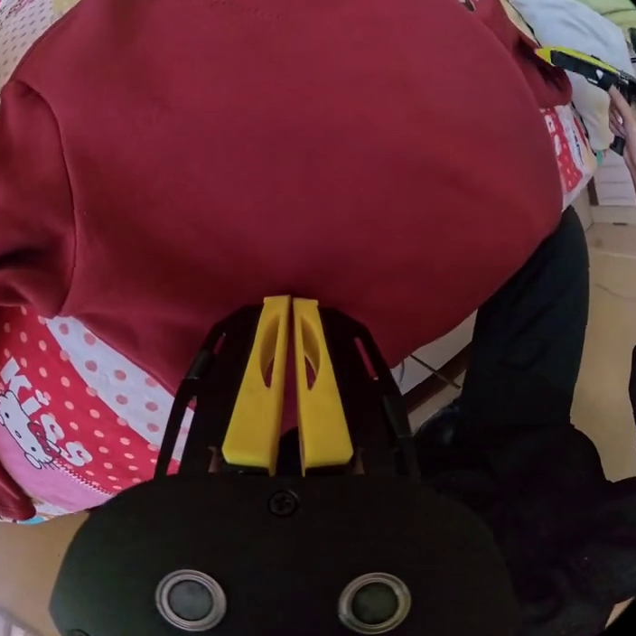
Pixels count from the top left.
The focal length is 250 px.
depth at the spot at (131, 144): 3.4 inches
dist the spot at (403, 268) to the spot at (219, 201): 4.5 inches
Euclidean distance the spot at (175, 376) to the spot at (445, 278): 7.1 inches
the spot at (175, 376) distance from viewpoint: 4.7 inches
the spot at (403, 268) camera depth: 6.1 inches
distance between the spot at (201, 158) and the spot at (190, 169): 0.3 inches
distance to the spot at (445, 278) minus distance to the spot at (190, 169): 2.6 inches
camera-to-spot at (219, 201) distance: 4.3 inches
